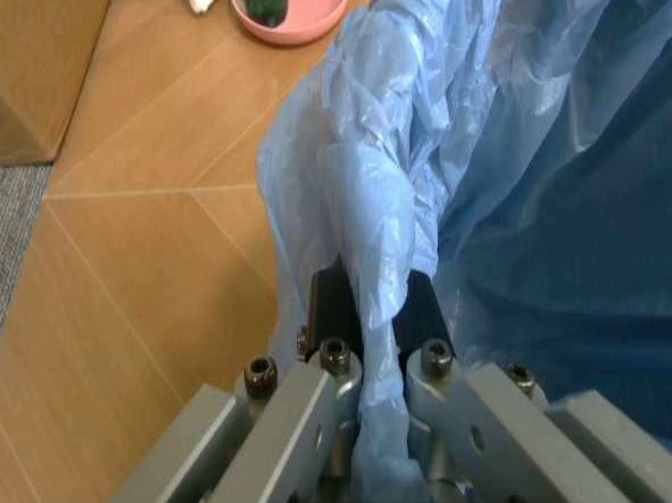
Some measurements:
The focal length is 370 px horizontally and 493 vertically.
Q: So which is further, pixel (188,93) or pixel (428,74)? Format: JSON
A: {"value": "pixel (188,93)"}
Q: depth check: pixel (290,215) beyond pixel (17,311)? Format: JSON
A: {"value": false}
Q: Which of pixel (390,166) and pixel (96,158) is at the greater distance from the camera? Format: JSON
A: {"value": "pixel (96,158)"}
